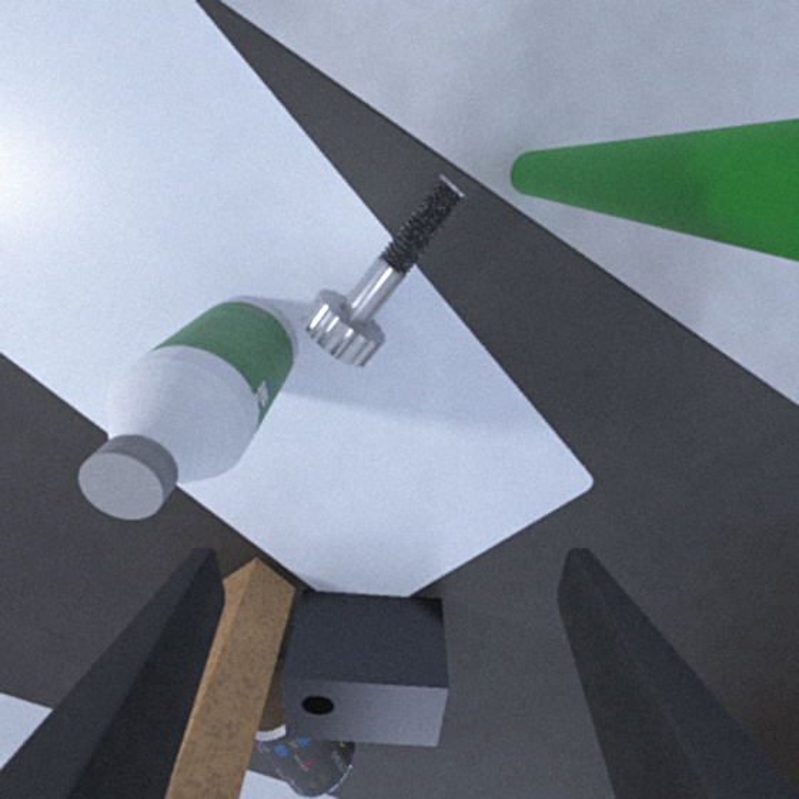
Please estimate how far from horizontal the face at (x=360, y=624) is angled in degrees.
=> 90 deg
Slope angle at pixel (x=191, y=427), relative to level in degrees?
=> 58 deg
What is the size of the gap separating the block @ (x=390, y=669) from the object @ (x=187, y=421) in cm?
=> 20cm
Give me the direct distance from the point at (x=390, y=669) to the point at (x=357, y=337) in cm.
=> 26cm
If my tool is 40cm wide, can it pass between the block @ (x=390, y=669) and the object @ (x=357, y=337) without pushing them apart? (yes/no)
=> No
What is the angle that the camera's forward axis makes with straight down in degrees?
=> 27 deg
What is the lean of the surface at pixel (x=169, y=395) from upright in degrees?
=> 32 deg
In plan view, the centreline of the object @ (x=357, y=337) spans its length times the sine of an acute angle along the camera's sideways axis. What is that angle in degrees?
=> 37 deg
